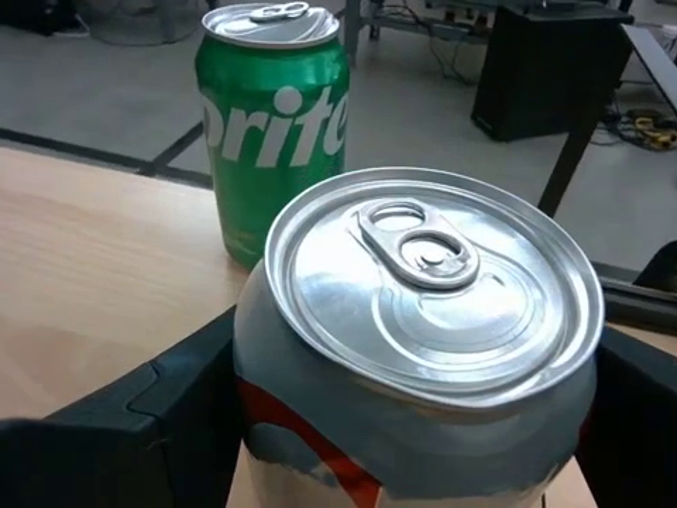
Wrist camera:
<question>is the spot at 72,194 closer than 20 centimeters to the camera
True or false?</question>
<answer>False.</answer>
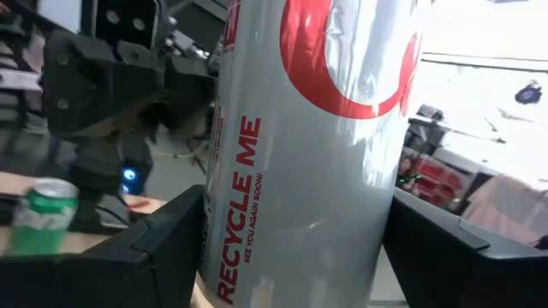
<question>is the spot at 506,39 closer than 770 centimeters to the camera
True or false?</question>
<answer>True.</answer>
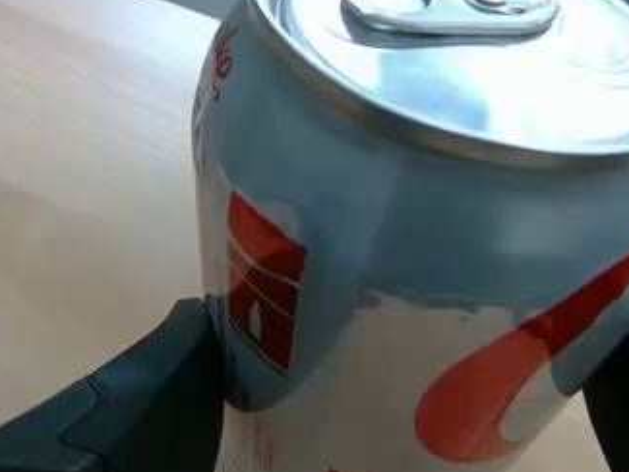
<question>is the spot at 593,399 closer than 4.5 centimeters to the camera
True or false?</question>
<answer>False.</answer>
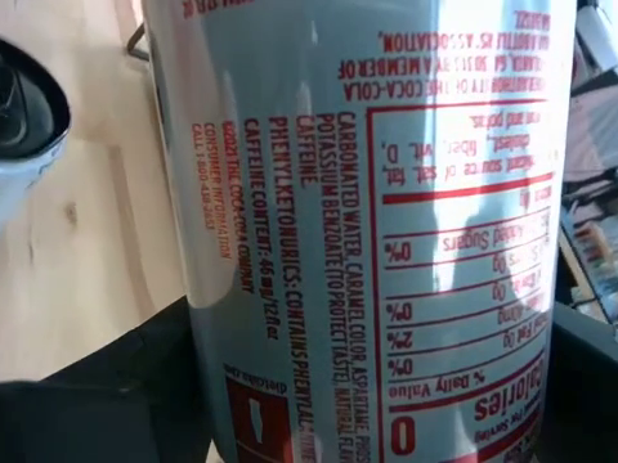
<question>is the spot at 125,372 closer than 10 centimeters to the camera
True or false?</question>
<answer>True.</answer>
